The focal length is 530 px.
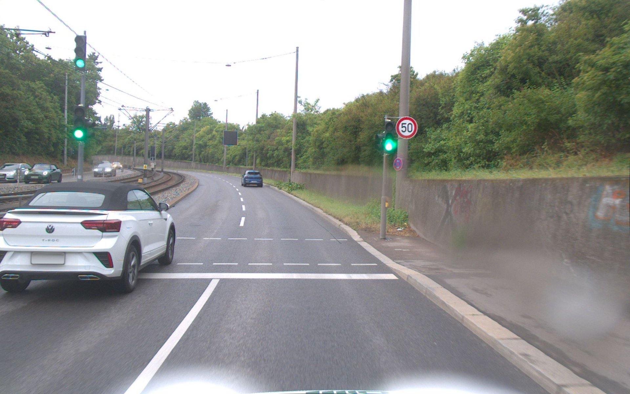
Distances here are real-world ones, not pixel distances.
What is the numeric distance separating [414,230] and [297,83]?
110ft

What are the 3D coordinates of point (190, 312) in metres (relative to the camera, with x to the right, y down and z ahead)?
(-1.57, 1.37, 6.45)

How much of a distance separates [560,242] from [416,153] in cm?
1271

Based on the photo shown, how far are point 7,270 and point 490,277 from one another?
22.7 feet

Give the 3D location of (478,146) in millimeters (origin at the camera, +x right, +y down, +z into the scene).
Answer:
(4487, -1289, 15055)

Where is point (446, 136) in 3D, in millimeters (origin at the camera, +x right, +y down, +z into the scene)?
(3878, -1688, 16243)

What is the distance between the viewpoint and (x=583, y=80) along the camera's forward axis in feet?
31.1

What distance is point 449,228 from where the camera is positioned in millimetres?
13120

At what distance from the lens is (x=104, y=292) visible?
6.50 m

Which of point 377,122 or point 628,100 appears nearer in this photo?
point 628,100

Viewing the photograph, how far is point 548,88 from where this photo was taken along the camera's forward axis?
42.6 feet

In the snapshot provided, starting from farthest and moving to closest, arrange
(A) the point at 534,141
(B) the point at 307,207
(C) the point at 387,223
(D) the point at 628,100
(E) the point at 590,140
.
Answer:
(B) the point at 307,207 > (C) the point at 387,223 > (A) the point at 534,141 > (E) the point at 590,140 > (D) the point at 628,100

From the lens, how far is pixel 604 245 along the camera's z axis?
272 inches

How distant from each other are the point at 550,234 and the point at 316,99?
43.2 m

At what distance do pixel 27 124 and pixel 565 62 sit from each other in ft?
169

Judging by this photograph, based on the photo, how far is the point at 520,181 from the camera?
9564mm

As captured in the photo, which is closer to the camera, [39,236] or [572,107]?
[39,236]

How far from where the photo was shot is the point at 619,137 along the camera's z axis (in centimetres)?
992

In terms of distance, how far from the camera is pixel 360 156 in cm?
2846

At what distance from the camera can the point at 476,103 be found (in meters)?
14.6

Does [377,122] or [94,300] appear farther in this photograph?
[377,122]

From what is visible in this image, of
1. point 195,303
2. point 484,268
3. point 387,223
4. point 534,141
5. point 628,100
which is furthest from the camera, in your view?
point 387,223

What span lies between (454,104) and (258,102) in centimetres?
6007
